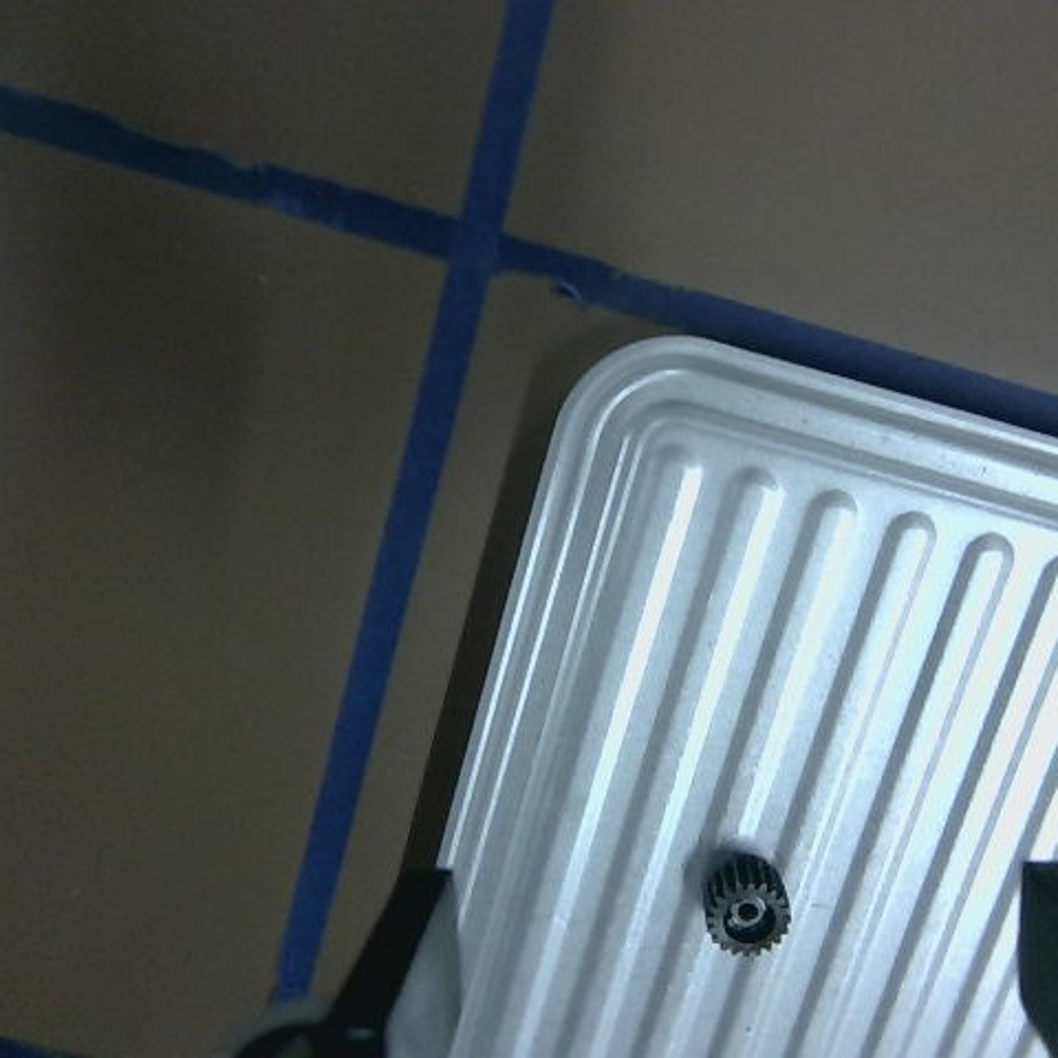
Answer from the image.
The distance separating the ribbed metal tray located at [889, 644] and the small black gear located at [748, 902] is roughly 3 inches.
Looking through the camera, the ribbed metal tray is about 10 inches away.
From the lens, the small black gear is about 10 inches away.
